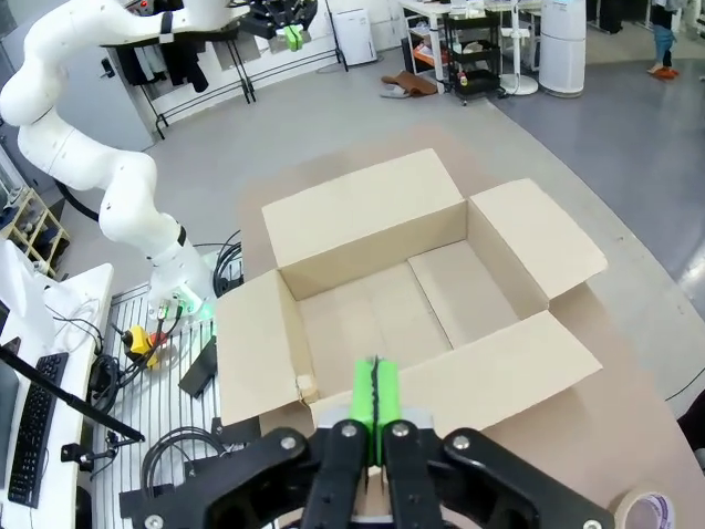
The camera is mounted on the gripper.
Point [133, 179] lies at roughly 0.69 m from the camera.
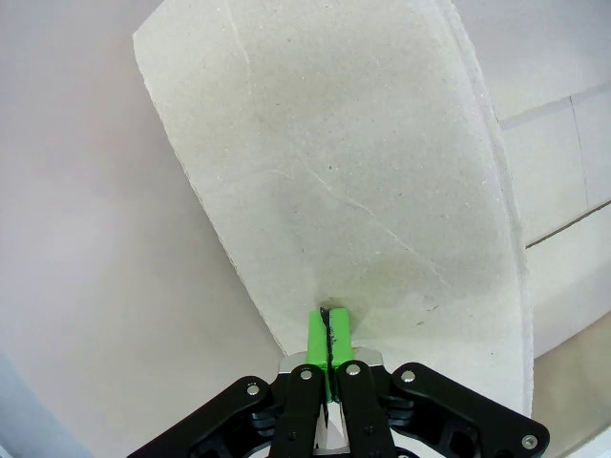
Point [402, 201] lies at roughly 0.12 m from the camera.
